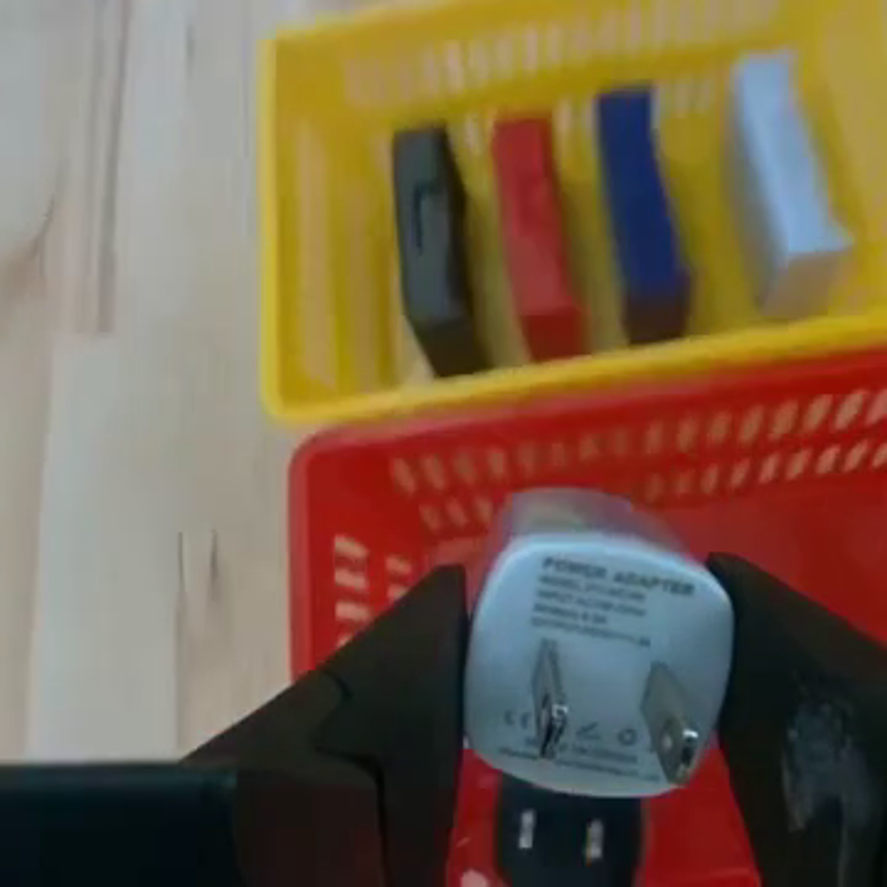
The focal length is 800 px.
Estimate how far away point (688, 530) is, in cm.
20.6
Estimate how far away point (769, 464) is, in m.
0.193
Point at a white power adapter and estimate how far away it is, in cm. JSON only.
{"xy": [597, 673], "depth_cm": 9.0}
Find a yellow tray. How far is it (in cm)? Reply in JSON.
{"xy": [390, 70], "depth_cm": 21.4}
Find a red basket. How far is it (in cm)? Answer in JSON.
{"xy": [875, 469], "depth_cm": 19.8}
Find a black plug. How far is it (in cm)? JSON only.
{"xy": [570, 836], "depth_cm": 14.8}
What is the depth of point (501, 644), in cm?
9.0
